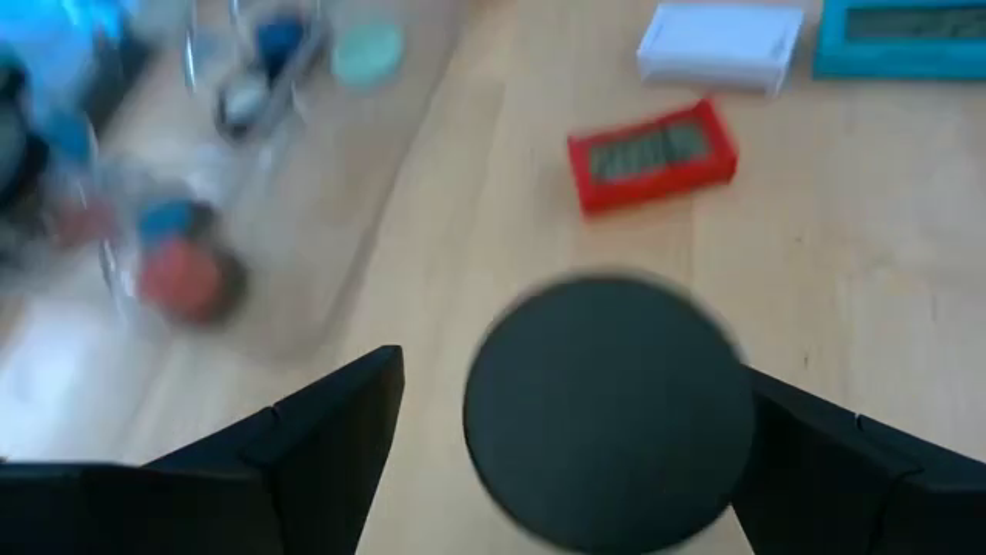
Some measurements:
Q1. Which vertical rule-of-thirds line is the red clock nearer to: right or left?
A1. right

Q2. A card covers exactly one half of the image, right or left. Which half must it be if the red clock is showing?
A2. left

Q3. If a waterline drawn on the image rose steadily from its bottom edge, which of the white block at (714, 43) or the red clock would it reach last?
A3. the white block

